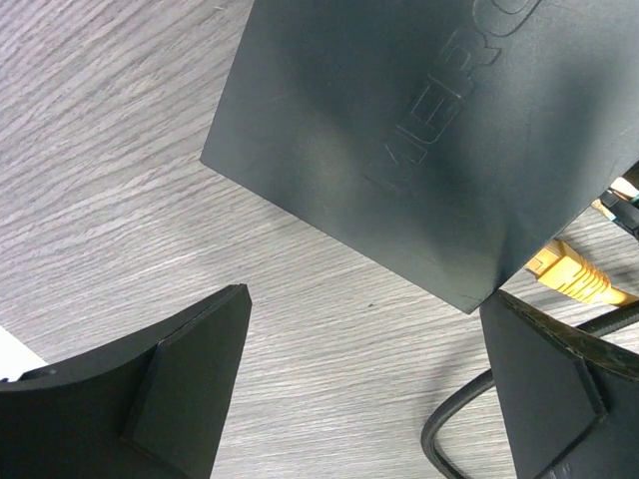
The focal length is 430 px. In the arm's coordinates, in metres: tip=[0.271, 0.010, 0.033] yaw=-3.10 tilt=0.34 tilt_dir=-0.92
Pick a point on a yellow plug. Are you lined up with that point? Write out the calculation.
Yellow plug: at (560, 268)
Spot straight below the gripper: (375, 252)
Offset right in the picture ≈ 0.066 m
Offset up in the picture ≈ 0.011 m, after correcting for the viewing angle (in raw pixels, the point is below the landing spot)
Picture right, in the arm's axes = (cos(yaw), sin(yaw)) = (cos(-3.10), sin(-3.10)) = (-0.999, -0.042)
Picture up, in the arm's axes = (-sin(yaw), cos(yaw)) = (0.042, -0.999)
Move = offset right · picture right + offset up · picture up = 0.066 · (-0.999, -0.042) + 0.011 · (0.042, -0.999) = (-0.065, -0.014) m
New position = tip + move = (0.271, 0.010) + (-0.065, -0.014) = (0.206, -0.004) m
Length of the move = √((-0.065)² + (-0.014)²) = 0.066 m
Lined up (within 0.02 m)? 0.066 ≥ 0.02, so no
